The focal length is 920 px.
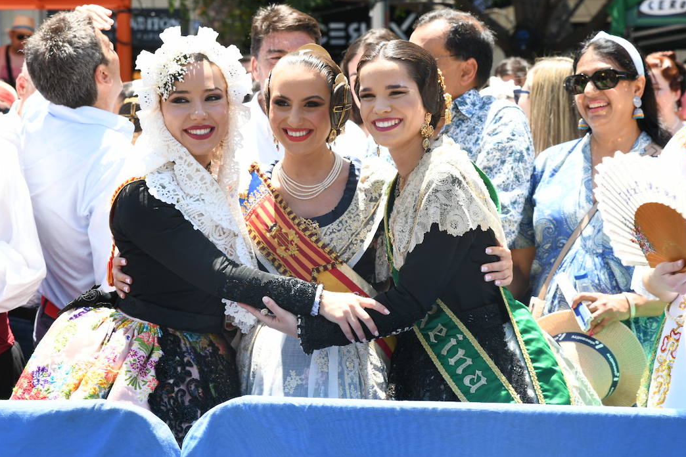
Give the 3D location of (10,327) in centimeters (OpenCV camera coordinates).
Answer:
(-128, 38, 355)

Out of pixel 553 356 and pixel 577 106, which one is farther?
pixel 577 106

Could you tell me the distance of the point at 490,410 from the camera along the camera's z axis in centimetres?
211

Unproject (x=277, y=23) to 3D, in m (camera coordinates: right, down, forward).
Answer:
(-0.30, -0.94, 4.19)

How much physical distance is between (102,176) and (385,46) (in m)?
1.24

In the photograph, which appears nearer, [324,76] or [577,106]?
[324,76]

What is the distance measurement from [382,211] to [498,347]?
52cm

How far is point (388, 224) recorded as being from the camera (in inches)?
104

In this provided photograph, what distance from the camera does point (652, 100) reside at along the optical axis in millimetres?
3587

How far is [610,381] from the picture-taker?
302 cm

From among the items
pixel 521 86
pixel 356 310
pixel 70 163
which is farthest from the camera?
pixel 521 86

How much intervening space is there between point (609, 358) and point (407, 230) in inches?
37.7

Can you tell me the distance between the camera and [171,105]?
8.72 feet

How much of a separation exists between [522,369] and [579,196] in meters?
1.13

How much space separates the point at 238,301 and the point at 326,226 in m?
0.38

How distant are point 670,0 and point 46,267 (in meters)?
8.00

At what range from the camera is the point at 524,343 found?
2573mm

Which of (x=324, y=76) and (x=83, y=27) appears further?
(x=83, y=27)

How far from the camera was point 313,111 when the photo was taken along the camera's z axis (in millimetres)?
2719

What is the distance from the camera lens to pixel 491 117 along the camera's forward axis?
368 cm

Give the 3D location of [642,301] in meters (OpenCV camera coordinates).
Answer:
(1.01, 0.24, 3.12)

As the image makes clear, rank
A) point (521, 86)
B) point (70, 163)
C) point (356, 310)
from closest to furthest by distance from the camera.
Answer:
point (356, 310), point (70, 163), point (521, 86)

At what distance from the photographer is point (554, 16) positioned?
11.8 m
